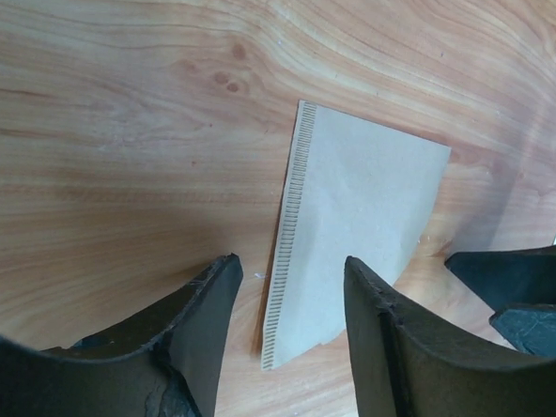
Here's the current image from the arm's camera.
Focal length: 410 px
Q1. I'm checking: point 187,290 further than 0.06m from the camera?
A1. Yes.

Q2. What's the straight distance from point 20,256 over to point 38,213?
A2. 0.012m.

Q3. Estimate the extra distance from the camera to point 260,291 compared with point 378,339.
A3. 0.081m.

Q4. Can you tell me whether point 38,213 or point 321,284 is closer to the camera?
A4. Point 38,213.

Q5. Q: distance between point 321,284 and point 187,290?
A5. 0.097m.

